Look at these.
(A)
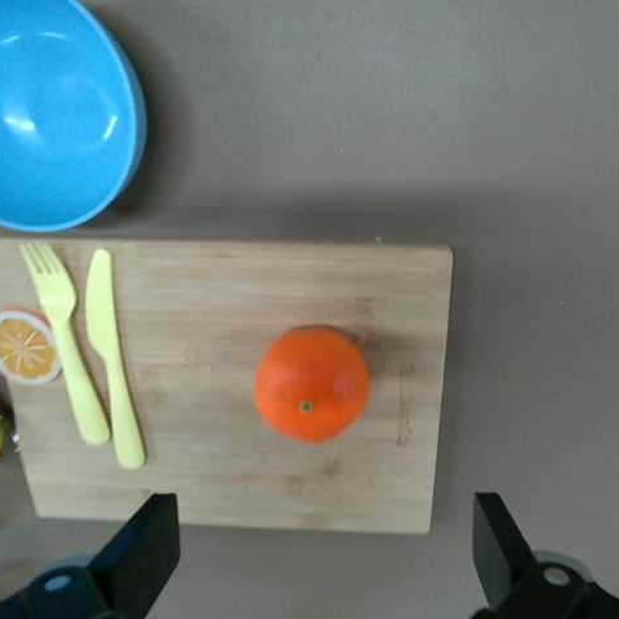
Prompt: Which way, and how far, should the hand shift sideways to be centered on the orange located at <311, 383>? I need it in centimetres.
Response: 1.9 centimeters to the left.

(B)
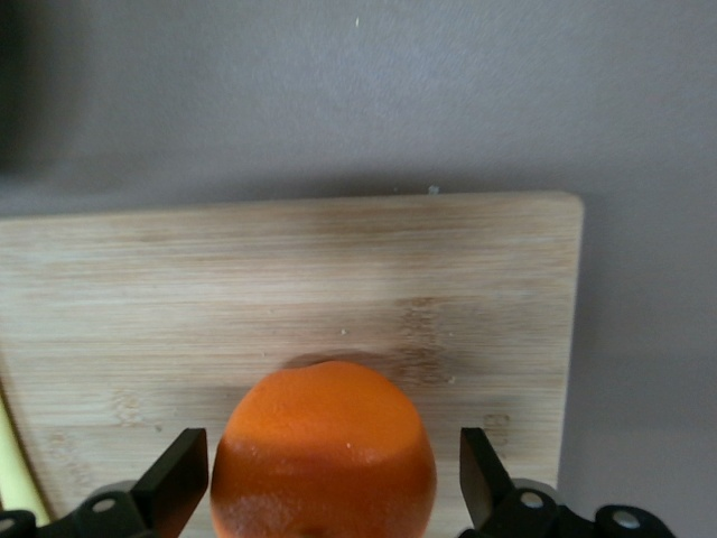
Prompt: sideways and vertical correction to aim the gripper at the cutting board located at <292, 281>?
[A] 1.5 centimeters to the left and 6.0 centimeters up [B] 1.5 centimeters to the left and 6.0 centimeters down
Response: [A]

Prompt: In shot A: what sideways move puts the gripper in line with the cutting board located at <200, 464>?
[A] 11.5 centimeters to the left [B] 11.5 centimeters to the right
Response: [A]

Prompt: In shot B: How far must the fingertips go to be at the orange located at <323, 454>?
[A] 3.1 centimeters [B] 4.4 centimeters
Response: [B]

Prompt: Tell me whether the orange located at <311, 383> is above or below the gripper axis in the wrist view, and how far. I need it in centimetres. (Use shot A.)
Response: 0.8 centimeters up.

